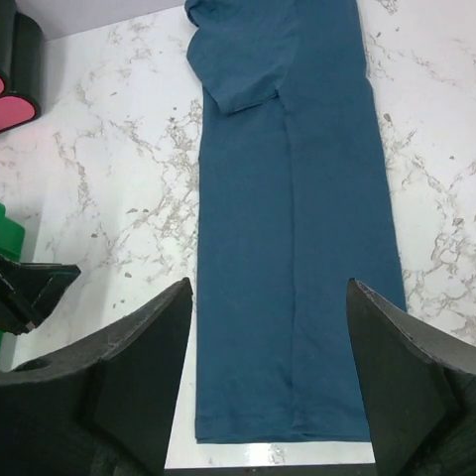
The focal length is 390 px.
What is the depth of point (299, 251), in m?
0.44
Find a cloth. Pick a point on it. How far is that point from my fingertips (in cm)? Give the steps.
Where the fingertips would meet: at (267, 293), depth ≈ 14.9 cm
Cloth: at (296, 205), depth ≈ 46.3 cm
Ahead = object depth − fingertip depth = 46.3 − 14.9 = 31.4 cm
Right of the fingertips ≈ 3.0 cm
Down from the fingertips ≈ -6.0 cm
Distance = √(ahead² + right² + down²) = √(31.4² + 3.0² + (-6.0)²) = 32.1 cm
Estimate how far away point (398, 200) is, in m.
0.45
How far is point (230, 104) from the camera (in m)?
0.53
